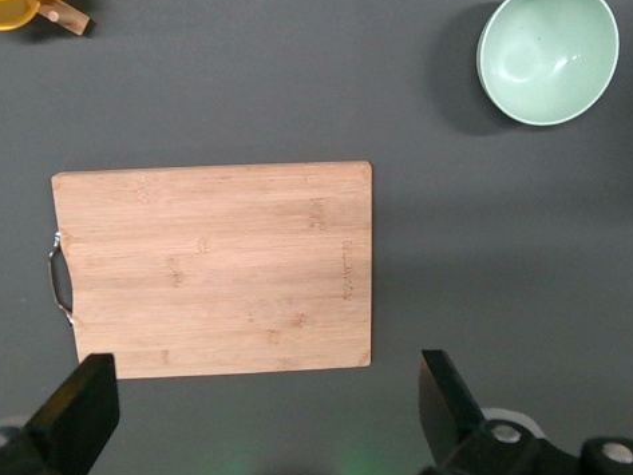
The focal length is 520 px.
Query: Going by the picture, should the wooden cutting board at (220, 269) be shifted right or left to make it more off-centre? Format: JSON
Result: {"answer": "left"}
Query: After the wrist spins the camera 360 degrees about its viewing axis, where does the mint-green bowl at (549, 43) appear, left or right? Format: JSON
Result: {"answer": "right"}
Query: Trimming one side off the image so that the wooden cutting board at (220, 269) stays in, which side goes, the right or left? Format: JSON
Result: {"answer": "right"}
